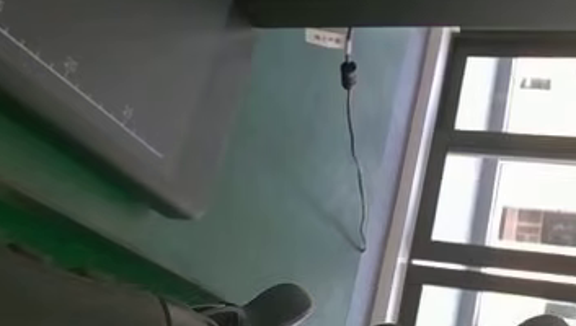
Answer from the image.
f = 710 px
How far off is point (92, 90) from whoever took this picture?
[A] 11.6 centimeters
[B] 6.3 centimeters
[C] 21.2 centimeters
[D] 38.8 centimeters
[D]
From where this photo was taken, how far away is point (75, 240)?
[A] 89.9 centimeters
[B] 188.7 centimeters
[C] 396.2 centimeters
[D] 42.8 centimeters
[D]
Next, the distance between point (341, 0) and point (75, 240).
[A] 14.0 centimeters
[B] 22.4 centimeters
[B]
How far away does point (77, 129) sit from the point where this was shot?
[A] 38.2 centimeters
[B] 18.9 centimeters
[A]
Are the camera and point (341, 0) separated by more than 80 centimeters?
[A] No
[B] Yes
[A]
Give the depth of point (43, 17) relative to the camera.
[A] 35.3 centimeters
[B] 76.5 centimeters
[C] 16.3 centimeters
[A]
